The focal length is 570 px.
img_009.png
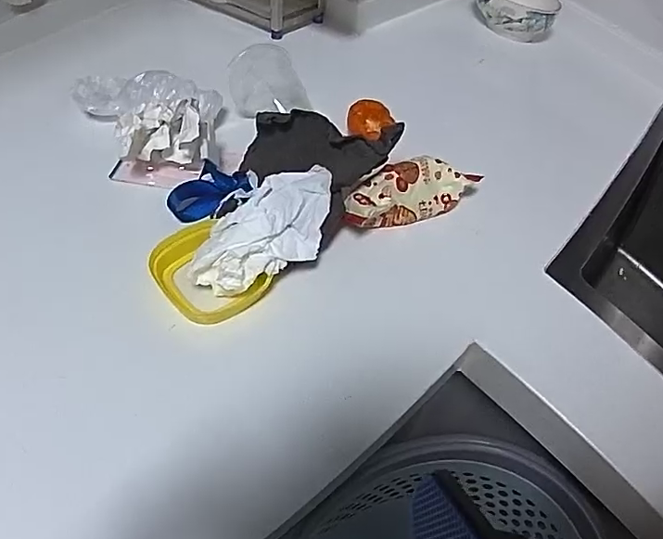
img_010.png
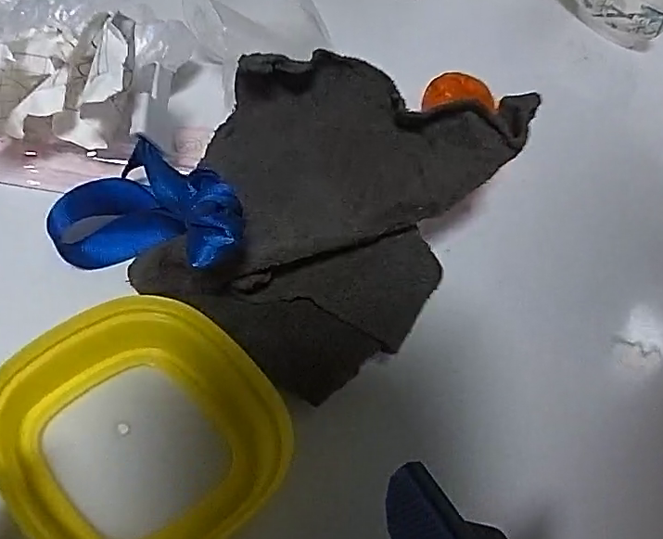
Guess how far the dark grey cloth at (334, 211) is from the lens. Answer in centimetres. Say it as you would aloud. Seventeen centimetres.
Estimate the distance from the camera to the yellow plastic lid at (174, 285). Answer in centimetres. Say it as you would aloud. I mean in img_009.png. Thirty-five centimetres.
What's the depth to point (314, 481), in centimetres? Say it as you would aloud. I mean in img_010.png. Fifteen centimetres.
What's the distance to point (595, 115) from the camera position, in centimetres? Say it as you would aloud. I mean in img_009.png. Fifty-nine centimetres.
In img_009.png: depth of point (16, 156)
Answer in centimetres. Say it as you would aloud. Forty-three centimetres.
